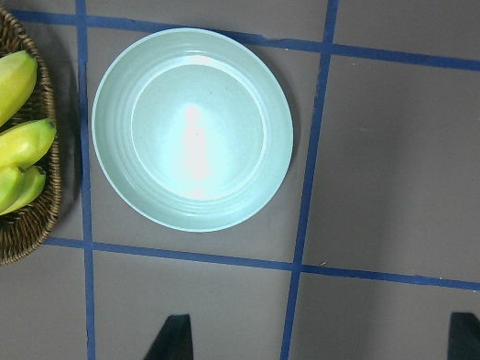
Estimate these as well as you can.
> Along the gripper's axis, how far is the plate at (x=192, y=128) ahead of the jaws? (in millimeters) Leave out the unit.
293
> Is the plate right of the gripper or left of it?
left
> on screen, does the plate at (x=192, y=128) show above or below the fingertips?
above
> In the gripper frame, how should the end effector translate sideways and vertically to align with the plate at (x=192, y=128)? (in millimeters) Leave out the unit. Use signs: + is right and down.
[-115, -70]
